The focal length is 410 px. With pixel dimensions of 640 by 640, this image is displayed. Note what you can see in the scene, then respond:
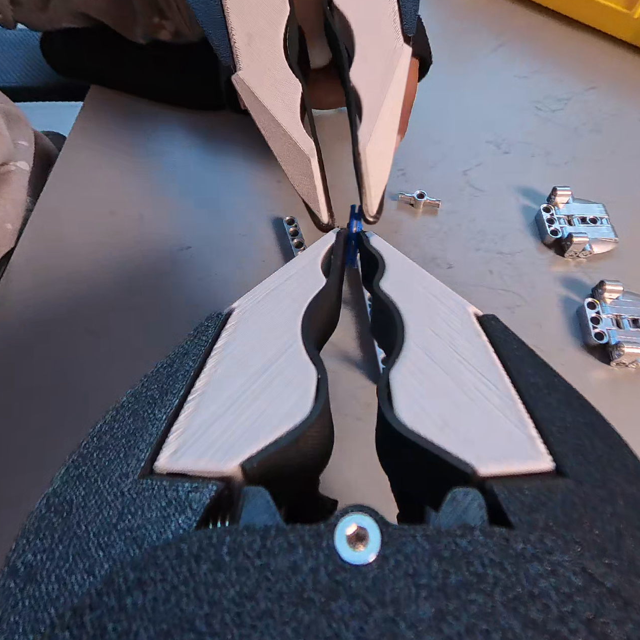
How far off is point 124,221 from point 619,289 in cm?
26.1

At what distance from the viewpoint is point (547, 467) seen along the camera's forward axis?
64mm

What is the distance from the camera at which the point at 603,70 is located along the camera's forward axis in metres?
0.27

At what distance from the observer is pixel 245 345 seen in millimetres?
90

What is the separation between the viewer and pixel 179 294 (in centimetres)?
21.3

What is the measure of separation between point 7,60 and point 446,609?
50.3 cm

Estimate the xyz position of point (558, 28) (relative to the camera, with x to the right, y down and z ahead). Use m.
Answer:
(0.197, -0.242, 0.296)

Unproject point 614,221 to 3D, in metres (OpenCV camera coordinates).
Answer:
(0.170, -0.057, 0.214)

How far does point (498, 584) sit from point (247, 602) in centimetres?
2.9

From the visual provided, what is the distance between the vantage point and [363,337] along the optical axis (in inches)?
7.73

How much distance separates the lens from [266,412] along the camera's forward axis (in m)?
0.08

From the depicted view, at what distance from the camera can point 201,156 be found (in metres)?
0.25

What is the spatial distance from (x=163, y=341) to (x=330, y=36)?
154 mm

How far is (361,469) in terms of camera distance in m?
0.17

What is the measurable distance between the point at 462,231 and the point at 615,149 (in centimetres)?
12.9

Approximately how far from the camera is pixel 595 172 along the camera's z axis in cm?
23.0

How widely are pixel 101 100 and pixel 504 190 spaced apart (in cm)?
27.6

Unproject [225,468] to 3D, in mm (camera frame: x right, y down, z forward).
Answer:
(-14, 23, 68)
